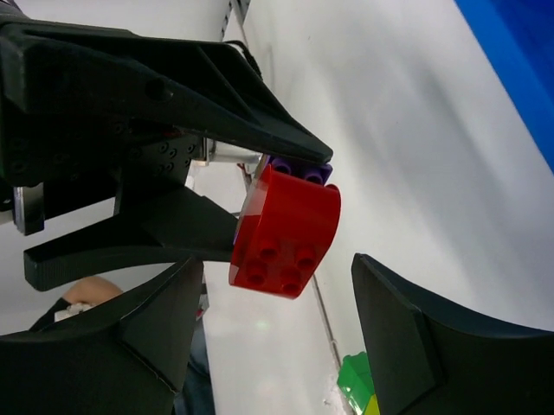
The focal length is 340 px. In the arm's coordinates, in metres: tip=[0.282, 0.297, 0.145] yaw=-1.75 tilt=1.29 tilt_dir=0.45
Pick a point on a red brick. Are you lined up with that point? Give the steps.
Red brick: at (286, 234)
Going straight down, the gripper lands at: (494, 247)
Offset right in the image ≈ 0.014 m (measured parallel to the ground, though from here the point appears left of the landing spot)
Offset up in the image ≈ 0.012 m
Image right, in the arm's axes = (cos(yaw), sin(yaw)) = (cos(-1.75), sin(-1.75)) = (-0.178, -0.984)
Image up, in the arm's axes = (-sin(yaw), cos(yaw)) = (0.984, -0.178)
Move = offset right × image right + offset up × image up = 0.014 × (-0.178, -0.984) + 0.012 × (0.984, -0.178) = (0.009, -0.016) m
Target = tip + move = (0.282, 0.297) + (0.009, -0.016) = (0.291, 0.281) m
Distance to move = √(0.009² + (-0.016)²) = 0.018 m
Lined up (within 0.02 m)? 0.018 < 0.02, so yes
